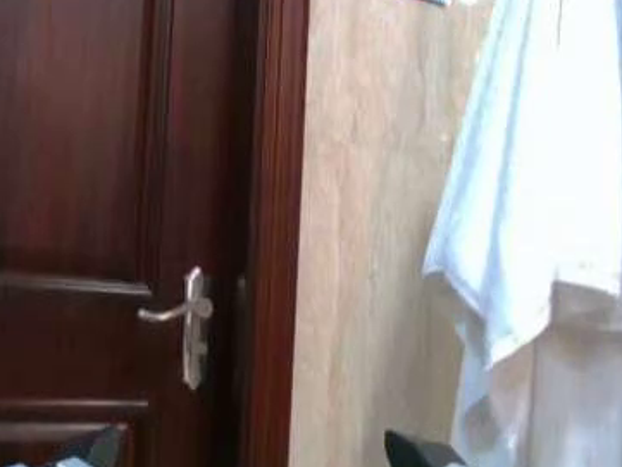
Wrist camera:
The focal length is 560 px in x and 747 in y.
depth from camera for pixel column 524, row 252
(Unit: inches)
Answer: 25.6 in.
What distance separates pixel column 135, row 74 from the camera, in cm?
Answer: 84.9 cm.
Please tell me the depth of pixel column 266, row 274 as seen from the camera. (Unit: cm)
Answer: 82.5 cm.
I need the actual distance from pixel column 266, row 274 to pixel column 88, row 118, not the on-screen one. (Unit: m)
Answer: 0.321 m.
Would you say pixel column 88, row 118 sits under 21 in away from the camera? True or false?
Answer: False.
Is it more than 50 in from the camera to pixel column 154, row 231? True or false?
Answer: False.
